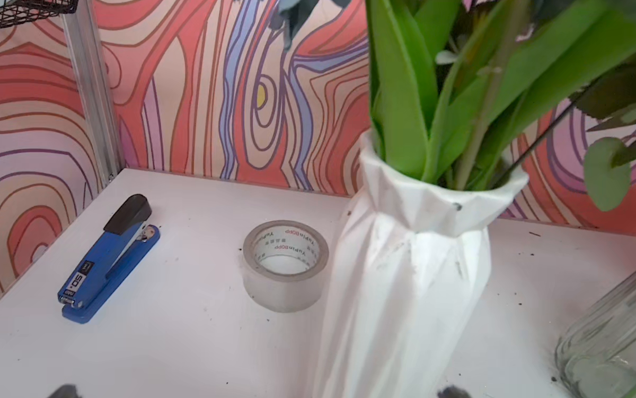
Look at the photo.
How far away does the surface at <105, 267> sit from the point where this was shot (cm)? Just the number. 35
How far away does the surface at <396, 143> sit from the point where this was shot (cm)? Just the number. 15
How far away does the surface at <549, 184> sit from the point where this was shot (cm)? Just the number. 61
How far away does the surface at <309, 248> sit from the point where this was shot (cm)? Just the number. 43
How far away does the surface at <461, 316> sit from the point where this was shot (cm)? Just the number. 19
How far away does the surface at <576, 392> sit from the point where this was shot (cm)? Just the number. 36
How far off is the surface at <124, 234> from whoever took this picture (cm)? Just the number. 38
